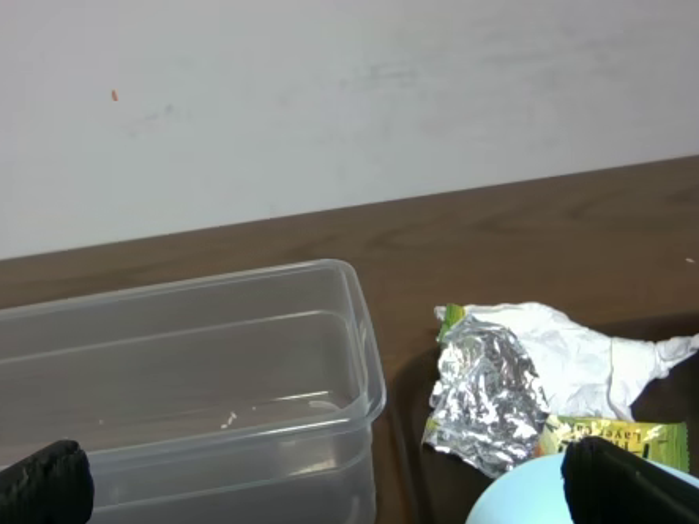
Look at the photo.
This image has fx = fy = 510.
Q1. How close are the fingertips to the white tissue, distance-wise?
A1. About 10.5 inches from the white tissue.

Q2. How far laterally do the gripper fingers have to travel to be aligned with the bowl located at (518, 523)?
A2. Maybe 3.3 inches to the right.

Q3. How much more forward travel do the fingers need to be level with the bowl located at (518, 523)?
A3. Close to 3.3 inches.

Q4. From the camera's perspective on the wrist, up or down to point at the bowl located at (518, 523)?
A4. Down, as the camera sees it.

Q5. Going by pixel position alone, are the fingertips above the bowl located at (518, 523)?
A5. Yes.

